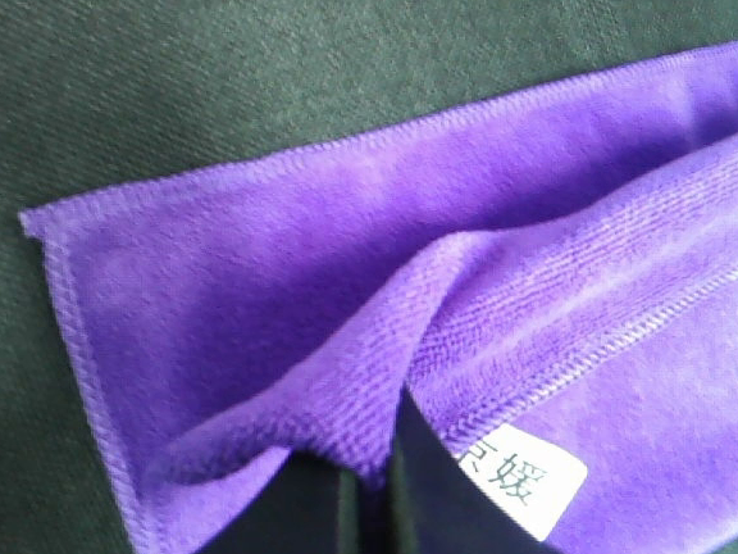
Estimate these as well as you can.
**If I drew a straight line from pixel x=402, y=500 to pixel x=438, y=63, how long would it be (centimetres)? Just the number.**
12.4

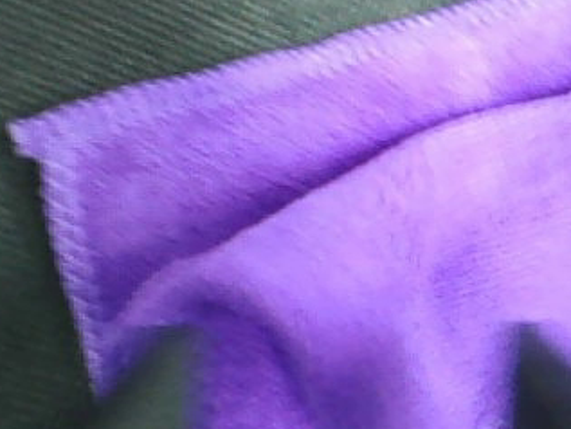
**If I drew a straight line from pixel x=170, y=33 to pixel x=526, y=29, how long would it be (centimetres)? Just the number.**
6.6

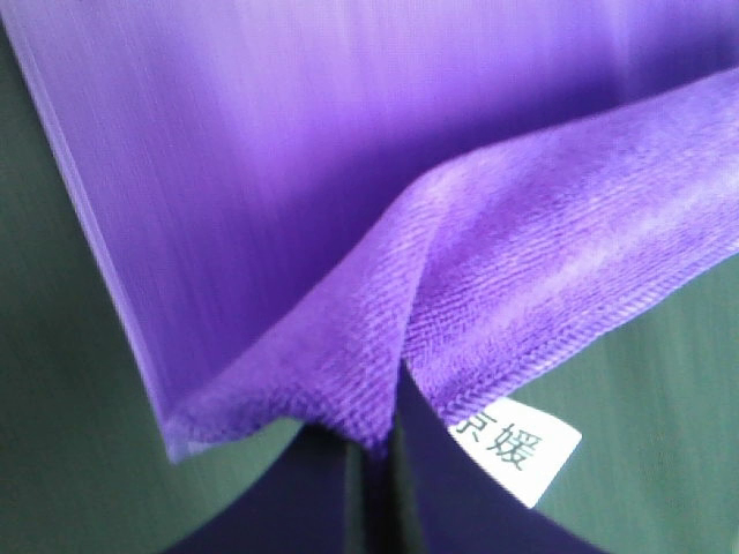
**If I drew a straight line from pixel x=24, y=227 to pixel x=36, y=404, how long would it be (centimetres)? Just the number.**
5.1

